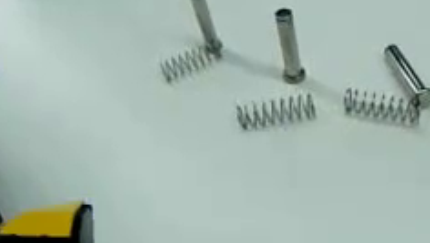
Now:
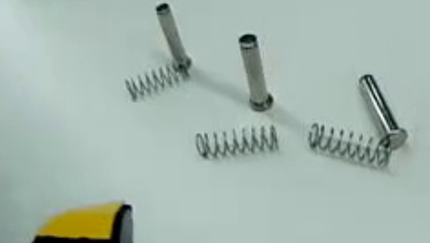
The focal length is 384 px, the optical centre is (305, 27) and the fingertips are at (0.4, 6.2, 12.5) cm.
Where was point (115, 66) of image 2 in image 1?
[147, 53]
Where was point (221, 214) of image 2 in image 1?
[264, 179]
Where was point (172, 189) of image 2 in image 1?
[211, 161]
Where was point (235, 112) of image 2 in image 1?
[270, 86]
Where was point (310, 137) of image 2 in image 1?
[345, 102]
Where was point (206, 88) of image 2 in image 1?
[239, 67]
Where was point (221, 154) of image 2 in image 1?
[260, 124]
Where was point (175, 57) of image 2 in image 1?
[208, 40]
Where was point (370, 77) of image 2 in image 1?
[394, 47]
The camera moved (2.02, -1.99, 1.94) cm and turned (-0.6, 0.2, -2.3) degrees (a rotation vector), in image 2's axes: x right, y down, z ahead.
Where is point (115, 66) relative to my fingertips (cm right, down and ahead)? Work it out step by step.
Match in image 1: (147, 53)
Lens distortion: too large to triangulate
Depth by eye ≈ 30.9 cm
Right of the camera ≈ -16.8 cm
Down from the camera ≈ 3.5 cm
Offset = (right, down, depth) − fingertips = (-16.8, 3.5, 30.9) − (0.4, 6.2, 12.5) = (-17.2, -2.7, 18.4) cm
If I closed now, would that point be between the fingertips? no
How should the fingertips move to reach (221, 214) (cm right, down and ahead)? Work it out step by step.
Match in image 1: (264, 179)
Lens distortion: too large to triangulate
Depth by eye ≈ 19.9 cm
Right of the camera ≈ -4.8 cm
Down from the camera ≈ 10.8 cm
Offset = (right, down, depth) − fingertips = (-4.8, 10.8, 19.9) − (0.4, 6.2, 12.5) = (-5.2, 4.6, 7.4) cm
If I closed now, would that point be between the fingertips? no
